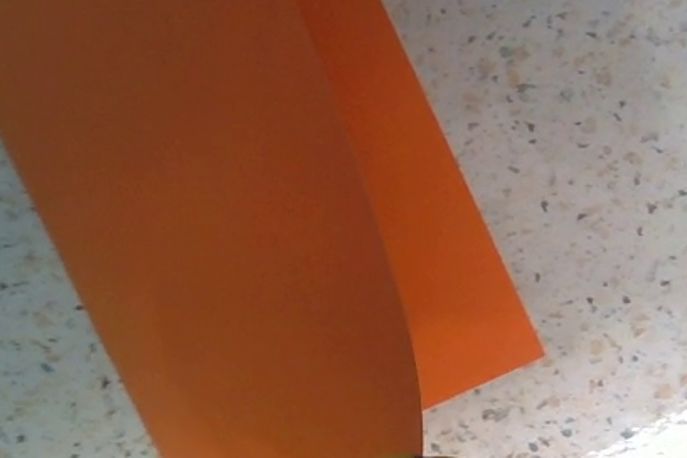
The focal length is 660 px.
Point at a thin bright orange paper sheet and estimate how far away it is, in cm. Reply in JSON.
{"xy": [165, 17], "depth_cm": 14.6}
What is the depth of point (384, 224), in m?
0.156
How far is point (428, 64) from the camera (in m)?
0.156
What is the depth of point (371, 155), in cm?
15.6
